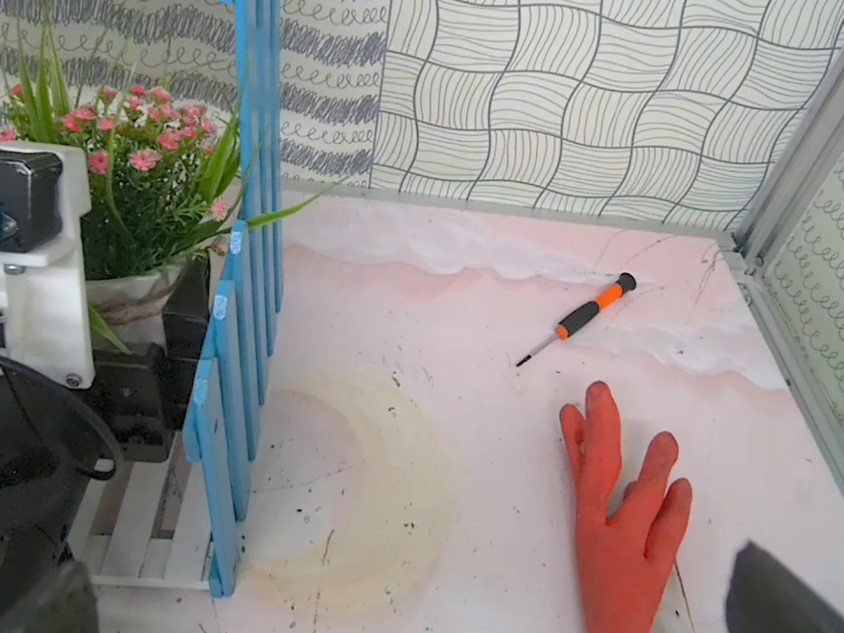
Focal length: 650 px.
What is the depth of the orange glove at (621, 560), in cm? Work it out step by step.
True size ≈ 5.5 cm
Endpoints: (578, 565), (676, 554)
Size in pixels = √((676 - 578)² + (565 - 554)²) = 99 px
Distance = focal length × true size / size in pixels = 650 × 5.5 / 99 = 36.1 cm
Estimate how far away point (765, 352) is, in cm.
52.9
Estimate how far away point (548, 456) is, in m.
0.433
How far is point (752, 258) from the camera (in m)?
0.654
